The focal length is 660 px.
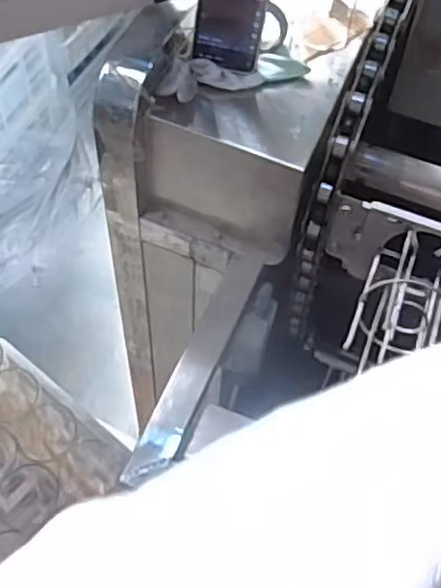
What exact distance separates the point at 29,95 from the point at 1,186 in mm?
274

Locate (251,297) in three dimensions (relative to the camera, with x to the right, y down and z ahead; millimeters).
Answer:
(37, 1, 779)

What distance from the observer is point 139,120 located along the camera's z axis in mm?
700

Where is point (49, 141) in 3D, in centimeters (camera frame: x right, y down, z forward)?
(-51.3, -46.1, 196.6)

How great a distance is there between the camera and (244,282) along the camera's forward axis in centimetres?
78.8

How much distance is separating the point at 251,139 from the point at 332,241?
0.14m

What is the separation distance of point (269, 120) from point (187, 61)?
0.11m

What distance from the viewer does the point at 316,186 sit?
701 millimetres

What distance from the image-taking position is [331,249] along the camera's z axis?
2.400ft

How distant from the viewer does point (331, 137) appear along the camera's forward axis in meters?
0.69

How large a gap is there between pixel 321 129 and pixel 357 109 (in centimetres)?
4.9

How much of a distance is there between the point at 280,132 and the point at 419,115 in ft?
1.44

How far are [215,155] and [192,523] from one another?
1.856ft

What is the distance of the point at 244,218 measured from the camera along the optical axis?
79.2 centimetres

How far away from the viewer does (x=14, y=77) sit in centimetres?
179.0

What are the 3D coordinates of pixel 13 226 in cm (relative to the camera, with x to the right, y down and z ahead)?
(-60.6, -20.6, 196.8)

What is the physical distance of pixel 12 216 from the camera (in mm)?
1957

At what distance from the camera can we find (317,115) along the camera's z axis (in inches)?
28.38
